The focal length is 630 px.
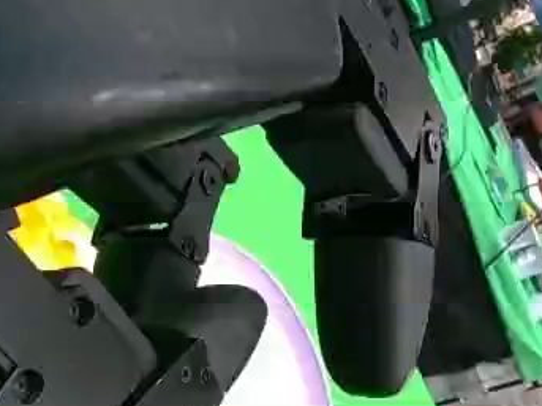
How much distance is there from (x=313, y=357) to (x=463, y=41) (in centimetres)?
115.7

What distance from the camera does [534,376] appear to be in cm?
104.6

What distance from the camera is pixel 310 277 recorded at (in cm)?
55.0

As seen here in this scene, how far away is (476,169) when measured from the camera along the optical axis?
3.645 feet

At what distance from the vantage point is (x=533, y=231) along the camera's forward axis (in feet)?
3.546

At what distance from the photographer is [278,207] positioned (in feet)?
1.815

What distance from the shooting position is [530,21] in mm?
5361

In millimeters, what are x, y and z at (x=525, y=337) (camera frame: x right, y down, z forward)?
(443, 234, 1028)

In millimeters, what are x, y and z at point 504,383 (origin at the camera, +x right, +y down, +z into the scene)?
(433, 336, 1093)

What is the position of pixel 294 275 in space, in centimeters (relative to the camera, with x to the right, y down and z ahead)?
(2.0, 6.1, 52.3)

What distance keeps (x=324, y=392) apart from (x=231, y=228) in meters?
0.138

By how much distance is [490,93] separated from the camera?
1634 mm

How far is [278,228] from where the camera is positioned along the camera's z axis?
537 millimetres

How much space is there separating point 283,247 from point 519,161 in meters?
1.297

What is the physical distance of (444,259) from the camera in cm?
108.5
